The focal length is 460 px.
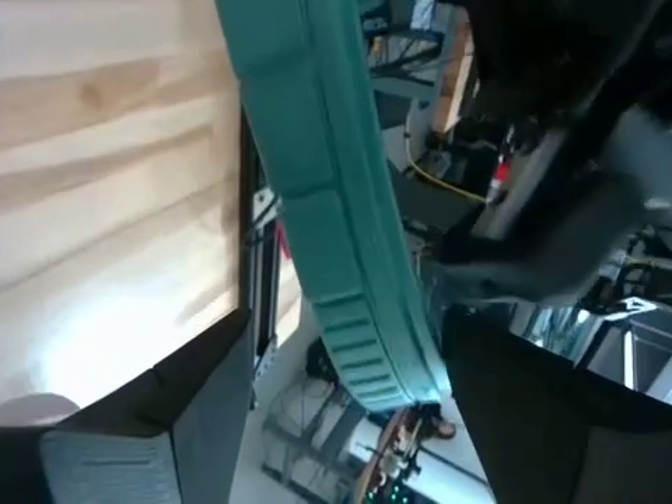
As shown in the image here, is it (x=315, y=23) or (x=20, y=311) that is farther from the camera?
(x=20, y=311)

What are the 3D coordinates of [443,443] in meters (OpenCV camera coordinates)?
(1.006, 1.806, 4.361)

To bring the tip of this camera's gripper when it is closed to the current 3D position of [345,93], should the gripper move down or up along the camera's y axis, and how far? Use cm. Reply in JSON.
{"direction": "up", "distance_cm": 4.7}

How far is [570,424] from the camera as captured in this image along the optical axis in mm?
65

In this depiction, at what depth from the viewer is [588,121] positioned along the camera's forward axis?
0.14m

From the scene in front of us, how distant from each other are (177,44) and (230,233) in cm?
24.2

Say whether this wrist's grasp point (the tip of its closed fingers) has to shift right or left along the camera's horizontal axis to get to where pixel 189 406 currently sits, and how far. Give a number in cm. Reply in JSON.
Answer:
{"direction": "left", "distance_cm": 2.6}

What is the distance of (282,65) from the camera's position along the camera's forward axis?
8.2 cm

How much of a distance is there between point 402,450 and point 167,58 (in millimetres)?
3801

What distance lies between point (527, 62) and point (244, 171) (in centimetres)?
44.8

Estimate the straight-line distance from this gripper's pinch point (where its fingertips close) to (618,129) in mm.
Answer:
99

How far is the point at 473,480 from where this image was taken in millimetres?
4250

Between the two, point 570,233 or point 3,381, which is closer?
point 570,233

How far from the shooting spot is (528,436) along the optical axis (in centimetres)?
7.5

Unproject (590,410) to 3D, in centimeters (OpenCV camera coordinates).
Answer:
(3.5, 2.2, 6.4)

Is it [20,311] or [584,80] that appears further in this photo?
[20,311]

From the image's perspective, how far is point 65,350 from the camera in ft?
1.31

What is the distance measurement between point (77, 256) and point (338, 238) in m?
0.36

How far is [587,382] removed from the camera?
7.1 cm

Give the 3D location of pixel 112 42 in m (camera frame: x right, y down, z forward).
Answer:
(-0.172, -0.162, 0.341)

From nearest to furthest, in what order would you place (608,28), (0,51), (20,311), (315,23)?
(315,23) < (608,28) < (0,51) < (20,311)

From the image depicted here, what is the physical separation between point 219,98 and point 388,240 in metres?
0.43

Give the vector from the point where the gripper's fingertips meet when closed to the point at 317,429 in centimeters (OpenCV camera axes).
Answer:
(-15.9, 137.6, 348.6)

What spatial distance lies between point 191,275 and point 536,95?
0.46 m

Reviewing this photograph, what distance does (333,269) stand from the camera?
100mm

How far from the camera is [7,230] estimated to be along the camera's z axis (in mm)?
316

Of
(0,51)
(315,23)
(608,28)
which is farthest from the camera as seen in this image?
(0,51)
